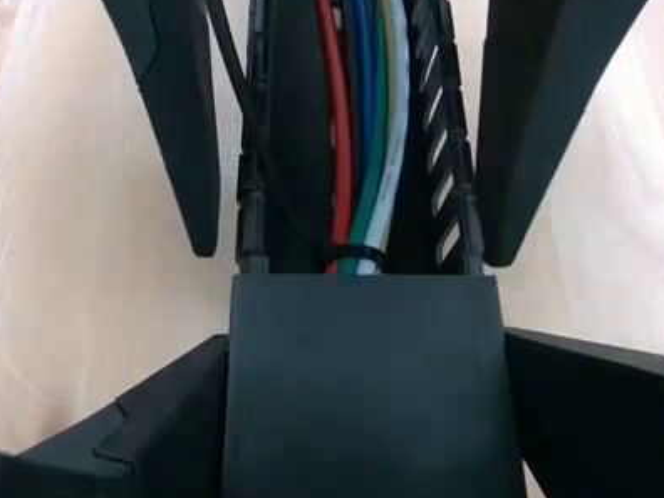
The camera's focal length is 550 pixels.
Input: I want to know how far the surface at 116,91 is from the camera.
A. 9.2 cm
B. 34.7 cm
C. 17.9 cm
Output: C
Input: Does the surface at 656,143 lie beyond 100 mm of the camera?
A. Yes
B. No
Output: A
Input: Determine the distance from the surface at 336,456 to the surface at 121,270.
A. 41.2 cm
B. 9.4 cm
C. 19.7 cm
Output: B
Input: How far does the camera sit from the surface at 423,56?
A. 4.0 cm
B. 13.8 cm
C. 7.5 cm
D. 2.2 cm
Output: B
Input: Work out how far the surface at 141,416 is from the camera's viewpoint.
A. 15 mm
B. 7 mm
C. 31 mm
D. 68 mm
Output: D
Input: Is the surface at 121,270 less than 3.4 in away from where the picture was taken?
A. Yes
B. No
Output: B
